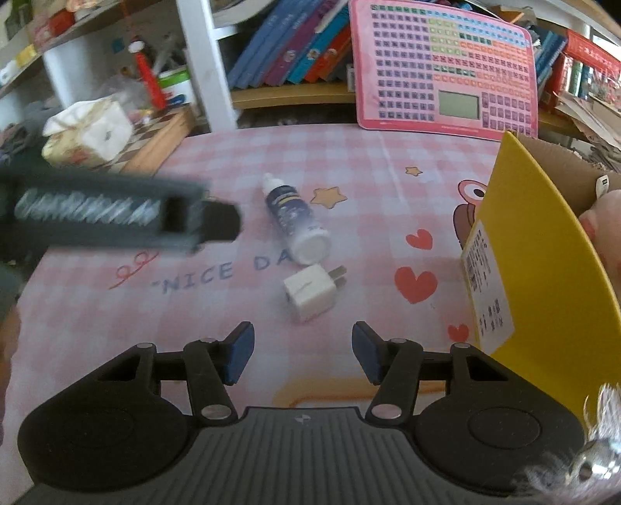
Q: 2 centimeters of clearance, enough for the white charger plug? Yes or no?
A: no
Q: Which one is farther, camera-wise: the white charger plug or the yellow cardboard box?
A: the white charger plug
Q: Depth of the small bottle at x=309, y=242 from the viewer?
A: approximately 21.6 centimeters
